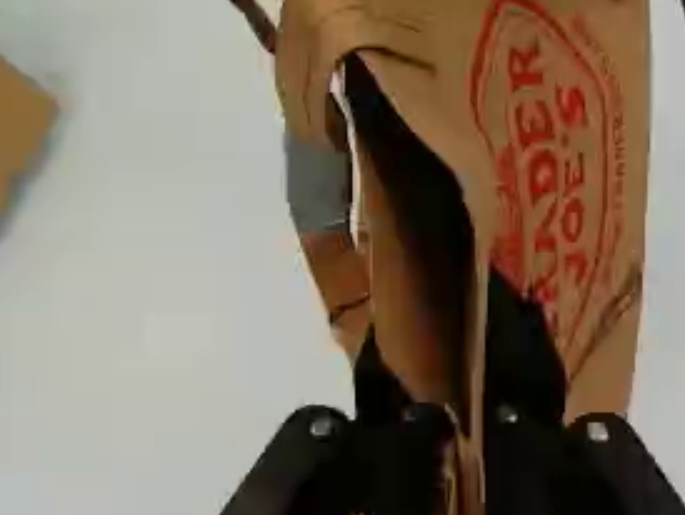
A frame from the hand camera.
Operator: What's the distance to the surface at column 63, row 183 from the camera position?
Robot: About 1.38 m
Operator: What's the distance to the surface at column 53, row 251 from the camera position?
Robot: About 1.30 m
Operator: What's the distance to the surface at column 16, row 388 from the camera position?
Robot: About 1.17 m
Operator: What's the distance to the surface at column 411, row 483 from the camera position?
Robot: About 0.12 m
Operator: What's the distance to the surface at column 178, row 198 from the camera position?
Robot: About 1.30 m
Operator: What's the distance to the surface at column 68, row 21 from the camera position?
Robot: About 1.67 m
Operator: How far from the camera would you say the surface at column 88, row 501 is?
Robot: About 1.05 m
